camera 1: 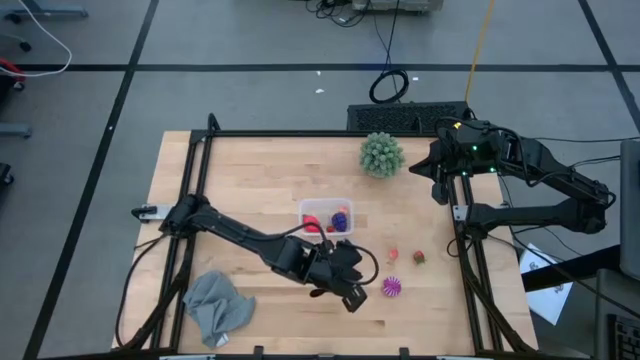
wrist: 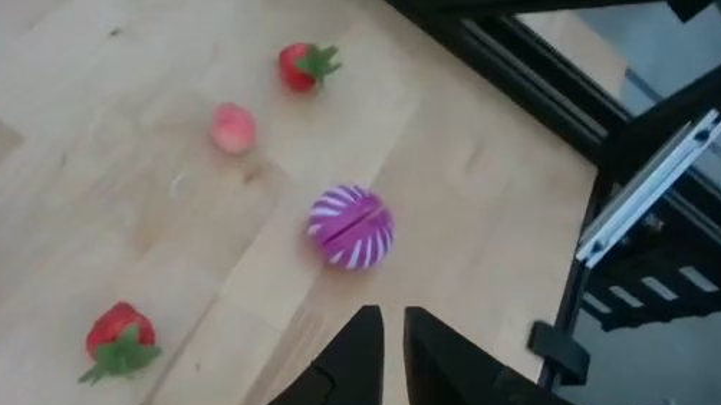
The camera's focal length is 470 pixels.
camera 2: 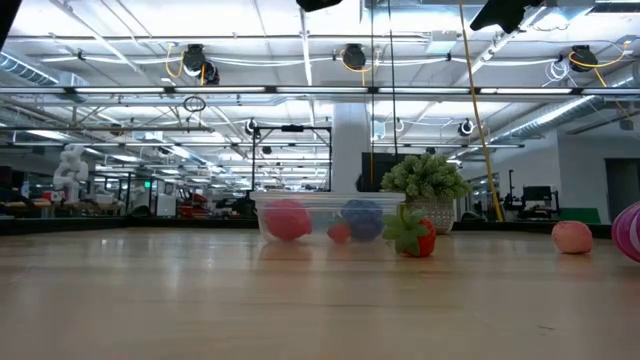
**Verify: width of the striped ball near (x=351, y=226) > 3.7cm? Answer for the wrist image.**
Yes

